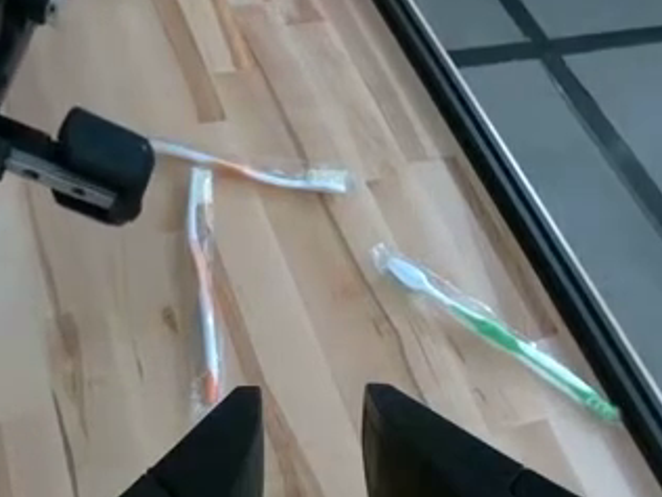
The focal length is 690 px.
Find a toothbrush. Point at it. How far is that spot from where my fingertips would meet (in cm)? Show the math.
Where the fingertips would meet: pixel (325, 423), depth ≈ 10.9 cm
Toothbrush: pixel (476, 317), depth ≈ 47.5 cm
Ahead = object depth - fingertip depth = 47.5 - 10.9 = 36.6 cm
Right of the fingertips ≈ 14.1 cm
Down from the fingertips ≈ -1.1 cm
Distance = √(ahead² + right² + down²) = √(36.6² + 14.1² + (-1.1)²) = 39.2 cm
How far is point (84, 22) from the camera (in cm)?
59.1
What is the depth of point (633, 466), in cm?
44.9
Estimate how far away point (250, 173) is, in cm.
52.3
